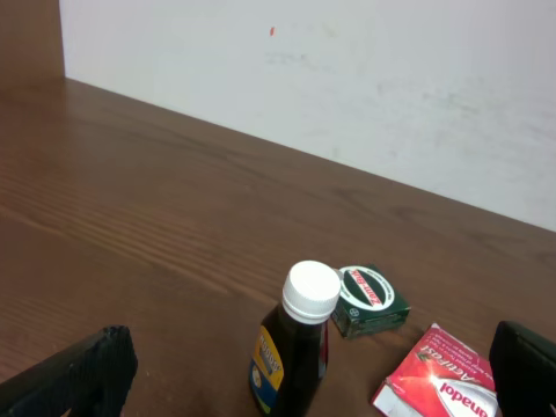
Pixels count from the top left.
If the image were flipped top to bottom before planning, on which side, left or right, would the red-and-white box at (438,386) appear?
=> Right.
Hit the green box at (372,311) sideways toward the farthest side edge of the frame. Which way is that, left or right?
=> Left.
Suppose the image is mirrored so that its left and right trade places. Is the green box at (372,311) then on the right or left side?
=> Left.
